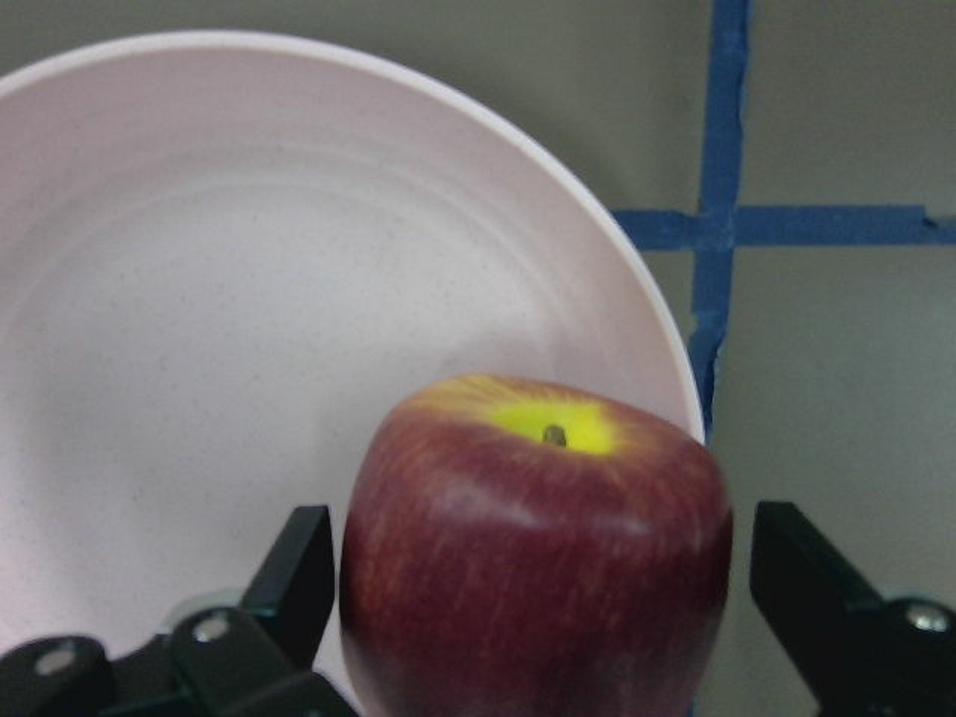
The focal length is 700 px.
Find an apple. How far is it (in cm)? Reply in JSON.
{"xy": [535, 544], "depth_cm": 10.5}
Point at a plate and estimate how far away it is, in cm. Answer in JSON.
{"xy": [266, 235], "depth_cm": 15.7}
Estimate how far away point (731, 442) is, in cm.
18.3
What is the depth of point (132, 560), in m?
0.174
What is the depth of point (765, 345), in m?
0.177
